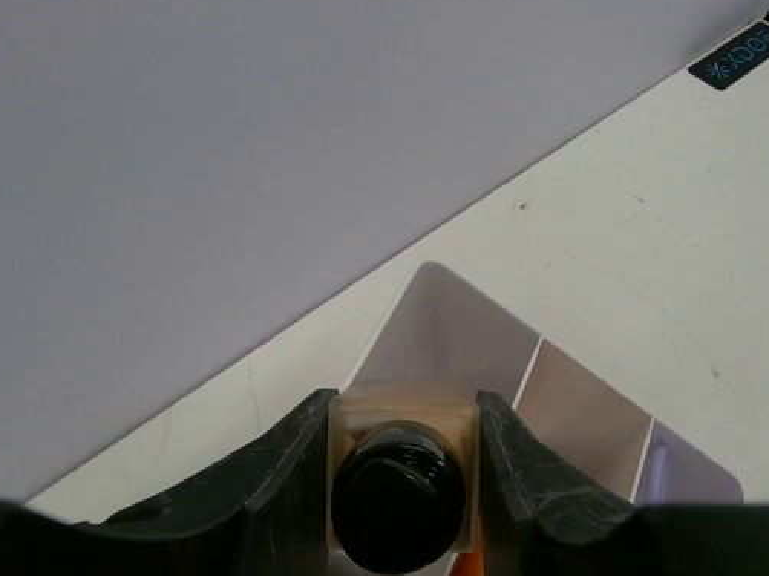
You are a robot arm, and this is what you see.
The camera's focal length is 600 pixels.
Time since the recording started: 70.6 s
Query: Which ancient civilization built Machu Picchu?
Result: The Inca
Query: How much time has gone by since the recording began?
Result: 70.6 s
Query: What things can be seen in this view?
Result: Gripper fingers, a container with a black round cap, a divided box, a pale surface, a grey panel, a black label
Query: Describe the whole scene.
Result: Dark gripper fingers hold a squarish, pale container with a round black cap. Beneath it is a pale box divided into compartments, resting on a scuffed off-white surface. A plain grey panel fills the upper left, and a small black label with blue markings is at the upper right.
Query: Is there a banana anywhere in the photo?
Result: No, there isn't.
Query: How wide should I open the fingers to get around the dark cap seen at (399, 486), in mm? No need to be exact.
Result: 26 mm
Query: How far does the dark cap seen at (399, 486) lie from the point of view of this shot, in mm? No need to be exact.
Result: 112 mm
